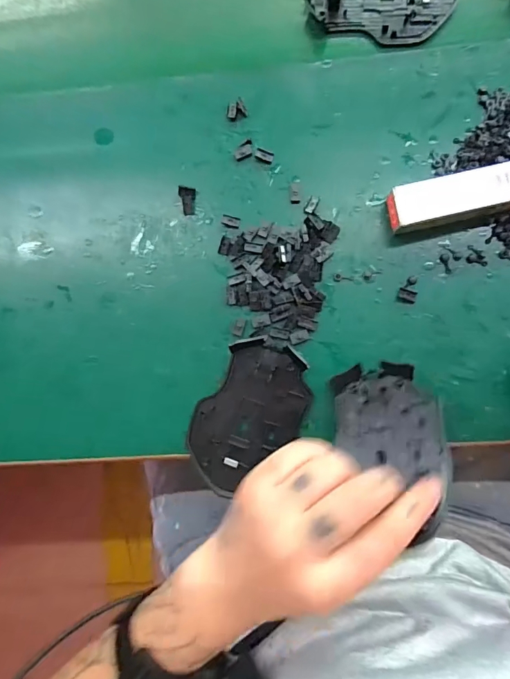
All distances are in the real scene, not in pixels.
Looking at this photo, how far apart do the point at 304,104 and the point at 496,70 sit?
146mm

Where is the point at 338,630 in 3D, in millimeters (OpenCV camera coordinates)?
(59, 205, 312)

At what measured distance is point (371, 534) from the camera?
0.209 m

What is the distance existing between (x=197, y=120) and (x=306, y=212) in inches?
4.55

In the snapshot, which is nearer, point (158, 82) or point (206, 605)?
point (206, 605)

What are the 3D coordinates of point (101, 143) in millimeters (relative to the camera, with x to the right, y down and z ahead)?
(-124, -159, 341)

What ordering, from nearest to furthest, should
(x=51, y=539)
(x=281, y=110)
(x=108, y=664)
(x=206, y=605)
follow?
(x=206, y=605), (x=108, y=664), (x=281, y=110), (x=51, y=539)

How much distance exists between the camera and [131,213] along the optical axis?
1.098 feet

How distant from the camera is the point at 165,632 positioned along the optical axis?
270mm

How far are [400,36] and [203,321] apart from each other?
0.900ft

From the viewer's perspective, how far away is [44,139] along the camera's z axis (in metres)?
0.346

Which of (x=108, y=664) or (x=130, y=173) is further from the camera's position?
(x=130, y=173)

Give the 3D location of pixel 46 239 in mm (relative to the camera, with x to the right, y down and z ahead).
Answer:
(-167, -81, 343)

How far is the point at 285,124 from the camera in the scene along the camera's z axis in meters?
0.323

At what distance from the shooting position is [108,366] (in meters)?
0.332

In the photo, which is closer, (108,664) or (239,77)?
(108,664)

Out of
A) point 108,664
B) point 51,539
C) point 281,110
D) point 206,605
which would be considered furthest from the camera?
point 51,539

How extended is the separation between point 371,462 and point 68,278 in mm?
262

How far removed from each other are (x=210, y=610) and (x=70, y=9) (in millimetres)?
477

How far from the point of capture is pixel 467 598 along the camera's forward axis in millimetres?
320

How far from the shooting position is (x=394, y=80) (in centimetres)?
31.7

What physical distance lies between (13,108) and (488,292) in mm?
402

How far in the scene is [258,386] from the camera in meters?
0.316
